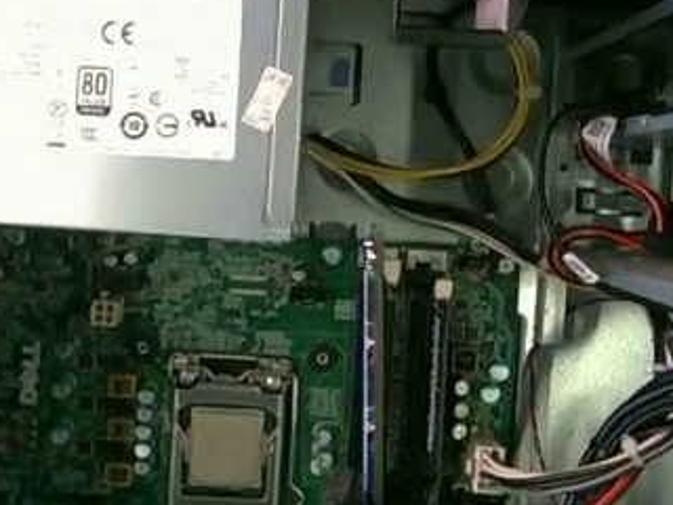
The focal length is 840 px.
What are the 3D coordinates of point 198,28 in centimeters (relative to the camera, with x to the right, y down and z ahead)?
(-3.4, -5.5, 20.1)

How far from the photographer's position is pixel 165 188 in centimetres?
20.4

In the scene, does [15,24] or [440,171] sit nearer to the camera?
[15,24]

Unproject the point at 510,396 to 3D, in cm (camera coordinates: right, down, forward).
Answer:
(7.3, 6.0, 35.8)

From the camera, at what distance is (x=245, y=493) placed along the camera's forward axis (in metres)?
0.35

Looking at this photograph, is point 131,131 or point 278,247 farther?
point 278,247

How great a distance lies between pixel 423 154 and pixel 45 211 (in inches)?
7.47

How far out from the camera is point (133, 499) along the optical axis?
1.162ft

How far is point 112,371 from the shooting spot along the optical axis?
0.35 meters

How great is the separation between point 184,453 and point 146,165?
0.18 meters

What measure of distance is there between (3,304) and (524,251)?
216 millimetres

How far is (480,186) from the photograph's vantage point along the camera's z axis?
0.35 m

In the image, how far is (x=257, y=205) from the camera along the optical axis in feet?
0.67

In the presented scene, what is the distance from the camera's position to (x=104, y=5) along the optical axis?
200 mm

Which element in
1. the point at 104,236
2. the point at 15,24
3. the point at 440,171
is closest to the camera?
the point at 15,24

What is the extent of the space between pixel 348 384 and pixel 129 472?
0.315ft

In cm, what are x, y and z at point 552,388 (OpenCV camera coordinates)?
(9.4, 5.8, 37.0)

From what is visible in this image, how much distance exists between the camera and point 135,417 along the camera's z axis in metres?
0.35

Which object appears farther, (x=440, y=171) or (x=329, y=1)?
(x=329, y=1)

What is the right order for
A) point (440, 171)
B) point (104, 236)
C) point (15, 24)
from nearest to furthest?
point (15, 24) → point (440, 171) → point (104, 236)

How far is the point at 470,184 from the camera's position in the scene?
1.171 feet

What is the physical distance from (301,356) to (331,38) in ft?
0.44
